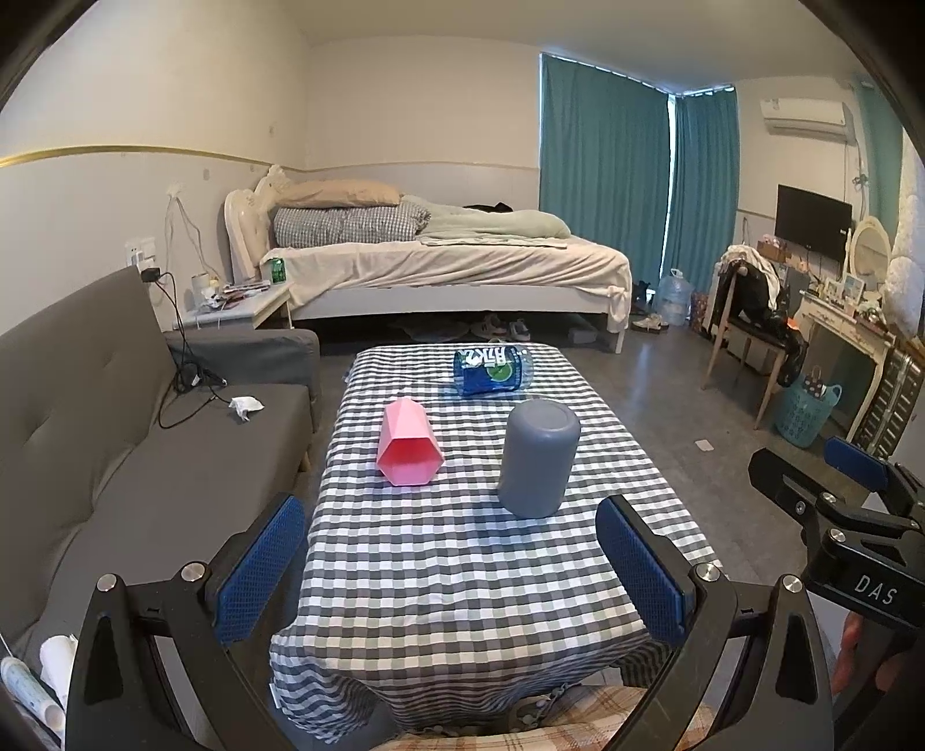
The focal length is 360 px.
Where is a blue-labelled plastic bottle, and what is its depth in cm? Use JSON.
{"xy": [483, 368], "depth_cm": 50.9}
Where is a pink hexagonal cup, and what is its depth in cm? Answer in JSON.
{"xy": [409, 457], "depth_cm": 36.2}
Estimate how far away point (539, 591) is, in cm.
26.3
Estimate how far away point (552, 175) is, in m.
2.809
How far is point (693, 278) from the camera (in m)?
2.956
